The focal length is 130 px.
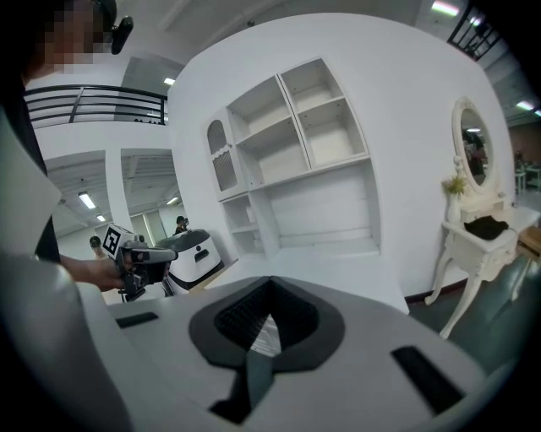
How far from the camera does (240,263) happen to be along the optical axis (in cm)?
93.2

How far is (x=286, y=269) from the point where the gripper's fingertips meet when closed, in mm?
666

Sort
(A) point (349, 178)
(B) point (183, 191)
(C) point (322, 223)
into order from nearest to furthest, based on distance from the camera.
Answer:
(A) point (349, 178), (C) point (322, 223), (B) point (183, 191)

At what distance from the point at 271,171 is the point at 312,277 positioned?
0.750m

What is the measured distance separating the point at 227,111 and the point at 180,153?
1156 mm

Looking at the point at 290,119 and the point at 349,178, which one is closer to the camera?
the point at 290,119

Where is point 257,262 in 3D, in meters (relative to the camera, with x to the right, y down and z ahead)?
(-0.089, 0.348, 0.878)

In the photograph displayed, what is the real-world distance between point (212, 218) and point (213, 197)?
10.14 inches

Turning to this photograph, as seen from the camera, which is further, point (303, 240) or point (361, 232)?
point (303, 240)

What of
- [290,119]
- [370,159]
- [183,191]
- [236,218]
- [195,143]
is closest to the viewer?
[370,159]

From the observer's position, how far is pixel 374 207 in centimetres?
57.0

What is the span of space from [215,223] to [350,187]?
4.385 feet

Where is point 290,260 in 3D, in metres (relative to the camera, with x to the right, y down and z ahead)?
(0.134, 0.300, 0.798)

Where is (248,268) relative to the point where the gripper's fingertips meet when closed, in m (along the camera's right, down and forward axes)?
(-0.136, 0.321, 0.723)

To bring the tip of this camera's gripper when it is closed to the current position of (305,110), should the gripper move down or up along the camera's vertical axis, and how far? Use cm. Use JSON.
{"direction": "up", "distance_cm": 56.9}

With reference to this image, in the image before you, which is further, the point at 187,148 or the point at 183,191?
the point at 183,191

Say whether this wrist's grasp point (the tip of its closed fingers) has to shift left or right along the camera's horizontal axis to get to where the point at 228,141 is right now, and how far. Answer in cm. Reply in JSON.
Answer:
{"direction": "left", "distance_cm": 26.0}

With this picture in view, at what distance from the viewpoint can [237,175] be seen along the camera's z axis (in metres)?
0.775

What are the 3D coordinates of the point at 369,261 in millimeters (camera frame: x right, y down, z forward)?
(504, 240, 523)

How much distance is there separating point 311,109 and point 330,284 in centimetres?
83.7

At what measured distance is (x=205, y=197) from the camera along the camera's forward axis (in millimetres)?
1346

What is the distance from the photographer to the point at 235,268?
86.7 centimetres

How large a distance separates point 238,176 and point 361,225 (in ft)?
2.827

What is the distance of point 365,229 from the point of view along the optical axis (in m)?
0.719

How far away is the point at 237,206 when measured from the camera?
1.050 m

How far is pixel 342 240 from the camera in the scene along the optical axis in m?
0.798

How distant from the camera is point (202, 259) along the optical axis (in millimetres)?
1100
